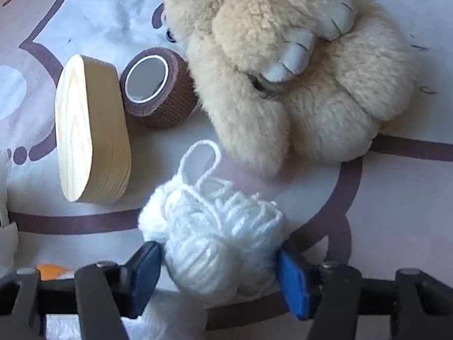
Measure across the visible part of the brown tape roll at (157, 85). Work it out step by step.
Actual span ≈ 4.7 cm
Edge pixels: (147, 49), (167, 127)
Span in pixels = √((167 - 147)² + (127 - 49)²) = 81 px
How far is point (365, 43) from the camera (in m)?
0.151
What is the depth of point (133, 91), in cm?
19.8
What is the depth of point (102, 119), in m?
0.181
